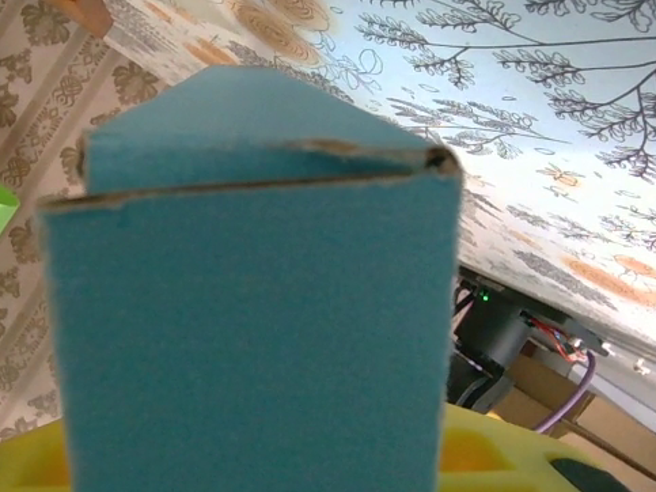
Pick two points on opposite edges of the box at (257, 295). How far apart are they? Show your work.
Actual size ~ 3.6 cm
Opposite edges: (49, 295), (451, 295)
Apparent size = 451 - 49 = 402 px
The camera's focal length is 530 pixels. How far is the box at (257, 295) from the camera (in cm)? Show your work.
Depth = focal length * actual size / apparent size = 530 * 3.6 / 402 = 4.7 cm
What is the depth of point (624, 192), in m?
0.143
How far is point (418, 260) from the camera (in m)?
0.048
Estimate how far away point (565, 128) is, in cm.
12.8
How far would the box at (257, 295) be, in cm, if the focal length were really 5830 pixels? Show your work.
Depth = focal length * actual size / apparent size = 5830 * 3.6 / 402 = 52.2 cm
